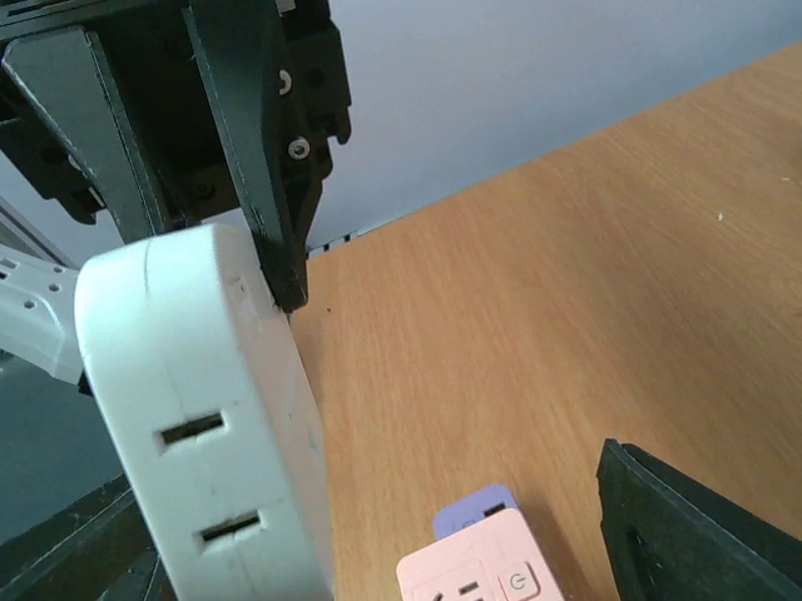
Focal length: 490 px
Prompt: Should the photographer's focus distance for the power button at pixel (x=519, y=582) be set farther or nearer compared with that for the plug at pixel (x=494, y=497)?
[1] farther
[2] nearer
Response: [2] nearer

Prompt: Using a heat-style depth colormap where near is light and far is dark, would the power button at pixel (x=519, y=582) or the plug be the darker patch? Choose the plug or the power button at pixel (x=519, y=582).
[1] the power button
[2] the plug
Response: [2] the plug

